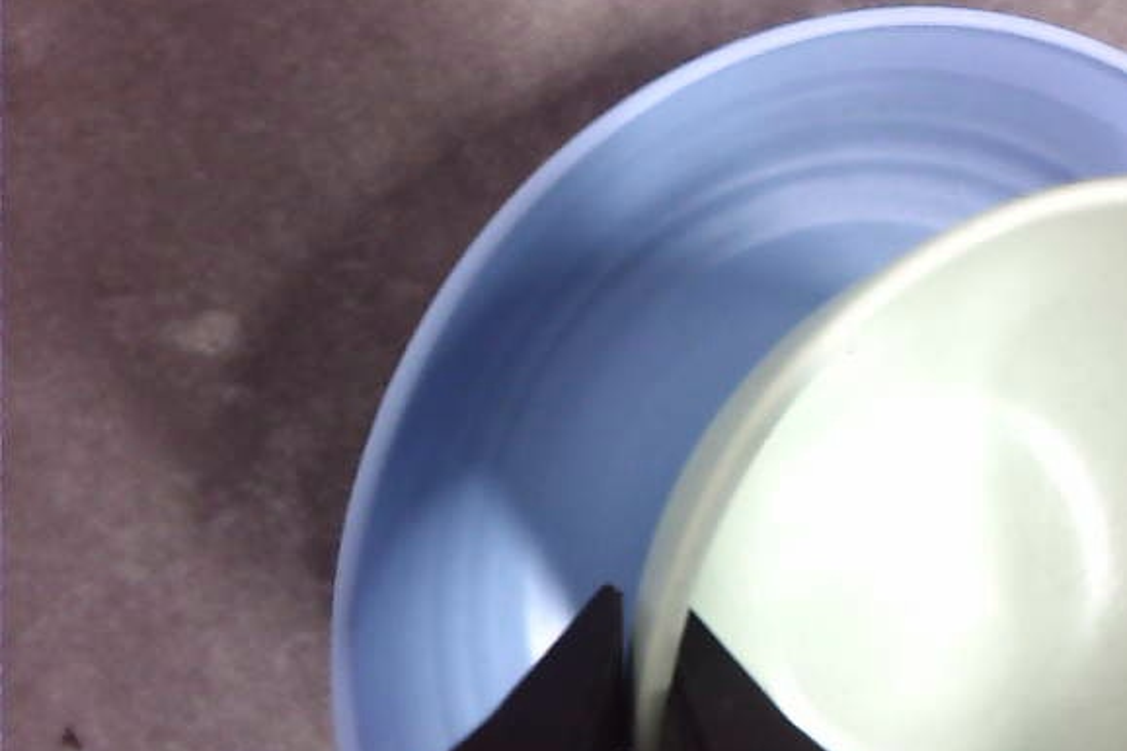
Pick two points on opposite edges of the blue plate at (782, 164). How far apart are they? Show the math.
Real size ≈ 15.7 cm
Opposite edges: (340, 569), (1081, 36)
Apparent size = √((1081 - 340)² + (569 - 36)²) = 913 px
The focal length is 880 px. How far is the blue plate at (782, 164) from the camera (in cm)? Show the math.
Depth = focal length × real size / apparent size = 880 × 15.7 / 913 = 15.1 cm
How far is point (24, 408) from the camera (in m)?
0.15
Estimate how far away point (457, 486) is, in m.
0.15
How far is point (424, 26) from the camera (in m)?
0.16
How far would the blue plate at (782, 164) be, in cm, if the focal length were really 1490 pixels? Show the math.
Depth = focal length × real size / apparent size = 1490 × 15.7 / 913 = 25.6 cm
